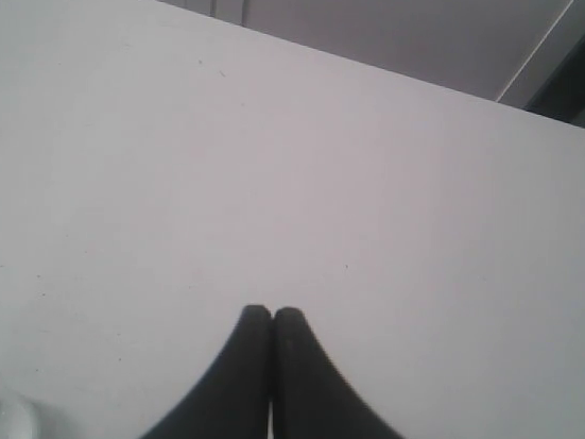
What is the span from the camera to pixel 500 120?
0.52m

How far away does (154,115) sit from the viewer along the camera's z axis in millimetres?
460

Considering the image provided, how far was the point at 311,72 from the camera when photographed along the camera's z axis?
0.52 m

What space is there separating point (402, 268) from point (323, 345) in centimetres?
9.3

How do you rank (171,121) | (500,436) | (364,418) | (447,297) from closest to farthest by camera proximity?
1. (364,418)
2. (500,436)
3. (447,297)
4. (171,121)

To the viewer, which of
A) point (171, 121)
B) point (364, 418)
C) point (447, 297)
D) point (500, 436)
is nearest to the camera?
point (364, 418)

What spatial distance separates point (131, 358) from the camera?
35.4cm

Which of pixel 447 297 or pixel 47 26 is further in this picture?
pixel 47 26

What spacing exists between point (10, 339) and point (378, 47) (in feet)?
1.73

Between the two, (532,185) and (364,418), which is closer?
(364,418)

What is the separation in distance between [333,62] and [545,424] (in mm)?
361

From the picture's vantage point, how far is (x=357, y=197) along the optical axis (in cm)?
44.8

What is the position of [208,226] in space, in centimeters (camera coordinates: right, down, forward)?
(-6.7, 0.6, 41.3)

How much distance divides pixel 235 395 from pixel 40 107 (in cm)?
43.9

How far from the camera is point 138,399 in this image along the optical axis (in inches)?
13.47

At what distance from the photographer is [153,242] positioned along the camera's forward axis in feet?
1.31

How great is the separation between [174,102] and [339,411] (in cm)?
43.1

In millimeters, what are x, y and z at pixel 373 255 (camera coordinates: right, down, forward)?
(64, 29, 421)

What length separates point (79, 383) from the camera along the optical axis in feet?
1.12

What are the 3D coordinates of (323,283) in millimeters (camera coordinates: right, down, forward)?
(23, 49, 403)

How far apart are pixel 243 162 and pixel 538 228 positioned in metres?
0.26

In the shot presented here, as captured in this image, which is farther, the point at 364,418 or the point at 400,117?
the point at 400,117

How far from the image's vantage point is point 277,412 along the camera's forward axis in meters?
0.10
